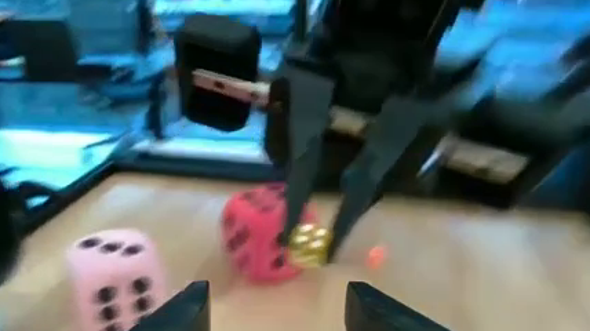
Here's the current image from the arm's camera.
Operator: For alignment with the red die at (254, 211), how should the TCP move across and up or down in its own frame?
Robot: right 1.0 cm, then down 8.6 cm
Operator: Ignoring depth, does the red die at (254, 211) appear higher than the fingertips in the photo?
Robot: yes
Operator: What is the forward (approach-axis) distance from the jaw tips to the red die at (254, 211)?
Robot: ~32.9 cm
